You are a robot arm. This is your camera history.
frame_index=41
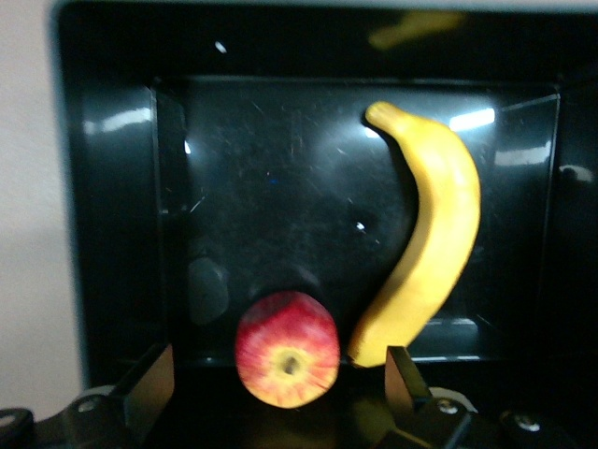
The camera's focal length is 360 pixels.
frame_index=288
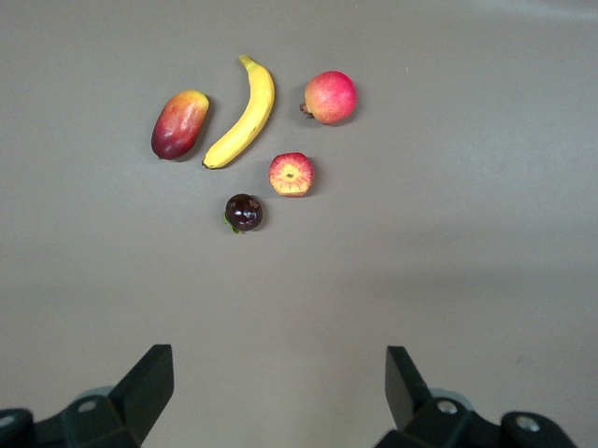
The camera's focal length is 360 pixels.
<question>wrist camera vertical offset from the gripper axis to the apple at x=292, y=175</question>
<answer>up: 0.107 m</answer>
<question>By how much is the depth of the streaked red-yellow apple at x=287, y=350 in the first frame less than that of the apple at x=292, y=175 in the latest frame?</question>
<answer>0.328 m</answer>
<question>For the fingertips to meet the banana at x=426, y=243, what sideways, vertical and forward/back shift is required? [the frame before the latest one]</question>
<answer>right: 0.094 m, up: 0.045 m and forward: 0.084 m</answer>
